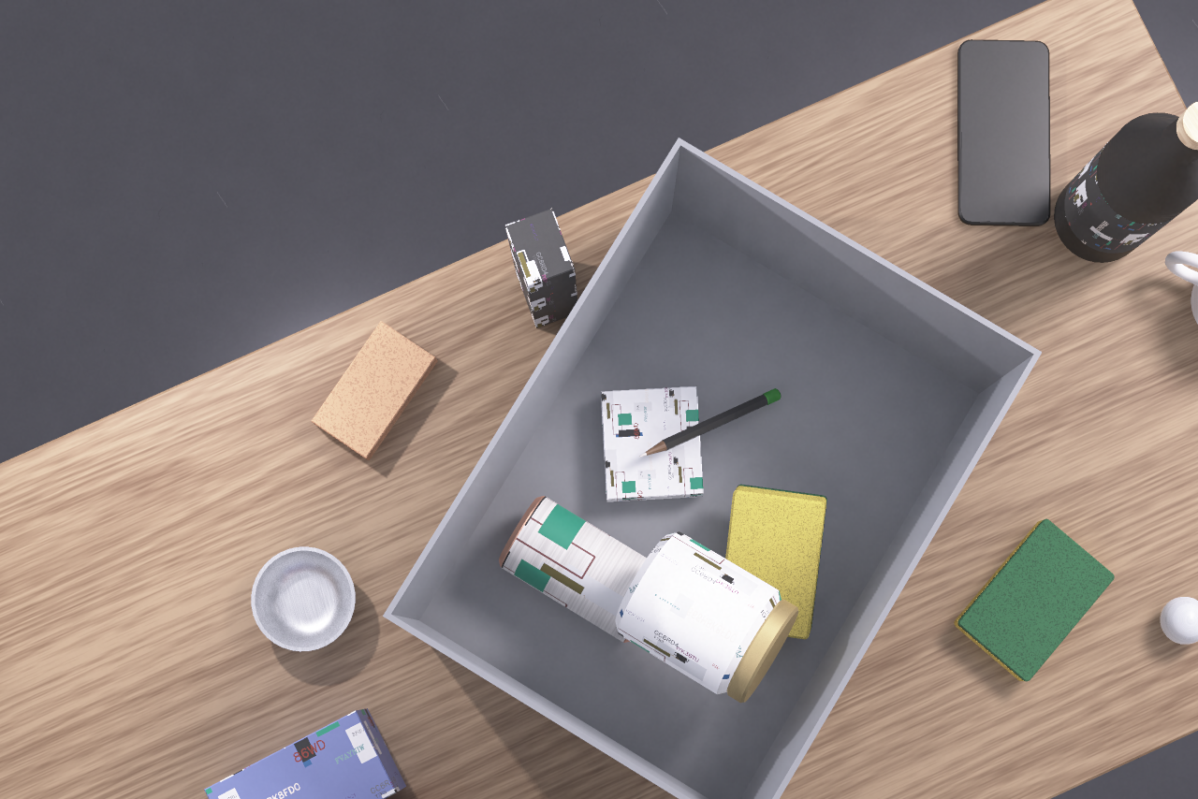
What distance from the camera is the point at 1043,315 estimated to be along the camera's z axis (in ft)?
5.537

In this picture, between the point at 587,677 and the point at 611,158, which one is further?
the point at 611,158

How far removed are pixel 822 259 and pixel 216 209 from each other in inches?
44.37

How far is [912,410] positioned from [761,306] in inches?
5.84

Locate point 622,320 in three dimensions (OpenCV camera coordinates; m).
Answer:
(0.019, -0.065, 1.686)

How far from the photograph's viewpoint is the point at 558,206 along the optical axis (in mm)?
2484

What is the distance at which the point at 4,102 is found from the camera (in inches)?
98.56

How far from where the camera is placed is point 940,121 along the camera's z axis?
1.709 m

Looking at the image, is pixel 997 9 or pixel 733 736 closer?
pixel 733 736

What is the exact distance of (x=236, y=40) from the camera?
251.2cm

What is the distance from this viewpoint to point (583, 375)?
1680 millimetres

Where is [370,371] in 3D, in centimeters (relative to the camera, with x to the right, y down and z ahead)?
(-18.4, -2.2, 166.2)

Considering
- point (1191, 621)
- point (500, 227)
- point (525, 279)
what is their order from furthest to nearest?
point (500, 227) > point (1191, 621) > point (525, 279)

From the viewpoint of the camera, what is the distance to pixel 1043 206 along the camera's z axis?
5.548ft

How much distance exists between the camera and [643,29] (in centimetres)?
251.2

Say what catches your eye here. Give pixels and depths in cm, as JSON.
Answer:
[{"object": "jar", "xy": [705, 617], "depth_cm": 149.5}, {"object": "ball", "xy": [1180, 620], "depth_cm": 162.0}]

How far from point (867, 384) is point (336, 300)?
3.150 feet

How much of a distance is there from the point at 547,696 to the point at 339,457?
0.256 m
